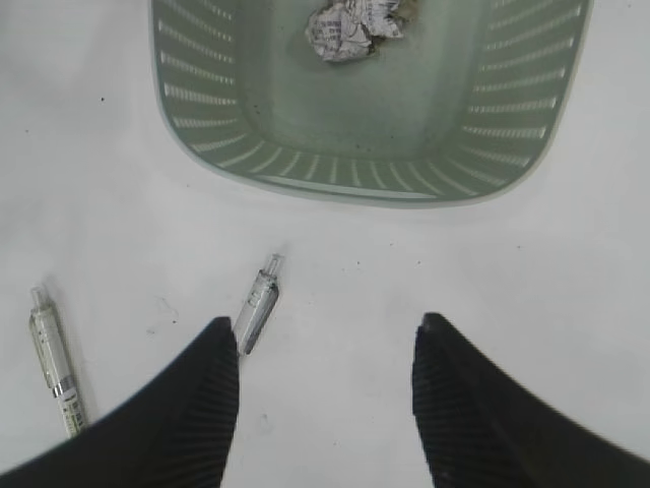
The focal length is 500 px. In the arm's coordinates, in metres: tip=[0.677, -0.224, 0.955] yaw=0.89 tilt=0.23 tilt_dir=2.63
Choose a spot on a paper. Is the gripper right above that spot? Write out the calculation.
Paper: pixel (343, 31)
Where the gripper would land: (328, 212)
Gap right in the picture ~ 0.008 m
Gap up in the picture ~ 0.093 m
Picture right, in the arm's axes = (cos(yaw), sin(yaw)) = (cos(0.89), sin(0.89)) = (0.629, 0.777)
Picture up, in the arm's axes = (-sin(yaw), cos(yaw)) = (-0.777, 0.629)
Move = gap right * picture right + gap up * picture up = 0.008 * (0.629, 0.777) + 0.093 * (-0.777, 0.629) = (-0.067, 0.065) m
Target = tip + move = (0.677, -0.224) + (-0.067, 0.065) = (0.610, -0.159) m
Distance to move = sqrt((-0.067)**2 + 0.065**2) = 0.093 m
Lined up (within 0.02 m)? 0.093 >= 0.02, so no
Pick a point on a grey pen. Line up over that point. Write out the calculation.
Grey pen: pixel (44, 319)
Where the gripper would land: (328, 212)
Gap right in the picture ~ -0.159 m
Gap up in the picture ~ -0.058 m
Picture right, in the arm's axes = (cos(yaw), sin(yaw)) = (cos(0.89), sin(0.89)) = (0.629, 0.777)
Picture up, in the arm's axes = (-sin(yaw), cos(yaw)) = (-0.777, 0.629)
Move = gap right * picture right + gap up * picture up = -0.159 * (0.629, 0.777) + (-0.058) * (-0.777, 0.629) = (-0.055, -0.160) m
Target = tip + move = (0.677, -0.224) + (-0.055, -0.160) = (0.622, -0.384) m
Distance to move = sqrt((-0.055)**2 + (-0.160)**2) = 0.169 m
Lined up to begin with (within 0.02 m)? 0.169 >= 0.02, so no
